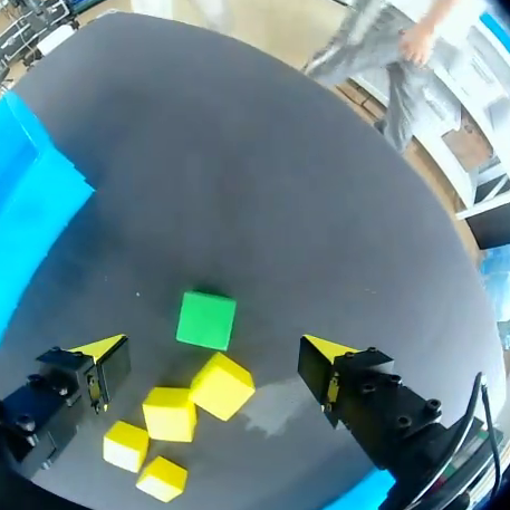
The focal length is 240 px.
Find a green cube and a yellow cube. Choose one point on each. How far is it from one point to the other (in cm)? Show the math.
Green cube: pixel (207, 317), depth ≈ 12.9 cm
Yellow cube: pixel (221, 387), depth ≈ 12.1 cm
Difference in the image plane ≈ 4.2 cm
Depth difference = 12.9 − 12.1 = 0.8 cm
Straight-line distance = √(difference in the image plane² + depth difference²) = √(4.2² + 0.8²) = 4.3 cm
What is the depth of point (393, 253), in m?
0.151
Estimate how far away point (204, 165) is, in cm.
16.7
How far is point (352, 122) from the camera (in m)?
0.165
